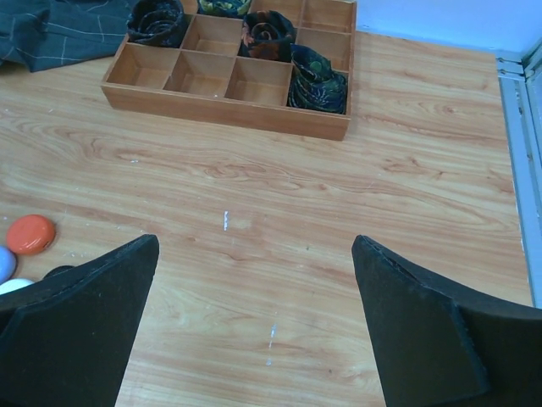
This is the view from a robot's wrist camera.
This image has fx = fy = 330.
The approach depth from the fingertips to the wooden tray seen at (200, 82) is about 39cm.
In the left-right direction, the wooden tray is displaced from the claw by 10cm to the left.
